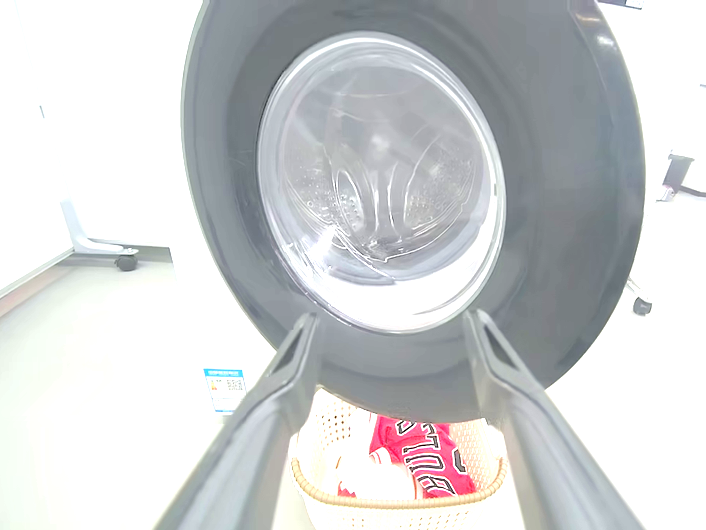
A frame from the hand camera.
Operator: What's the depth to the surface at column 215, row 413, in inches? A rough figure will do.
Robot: 26 inches
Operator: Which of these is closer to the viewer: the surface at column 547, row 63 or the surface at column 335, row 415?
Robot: The surface at column 547, row 63
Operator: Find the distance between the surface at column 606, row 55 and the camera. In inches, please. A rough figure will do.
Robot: 8 inches
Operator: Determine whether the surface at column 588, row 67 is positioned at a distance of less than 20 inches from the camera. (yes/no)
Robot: Yes
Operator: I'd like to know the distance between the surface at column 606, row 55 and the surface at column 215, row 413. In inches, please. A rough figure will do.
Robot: 28 inches
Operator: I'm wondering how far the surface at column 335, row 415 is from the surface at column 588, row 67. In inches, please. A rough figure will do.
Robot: 21 inches
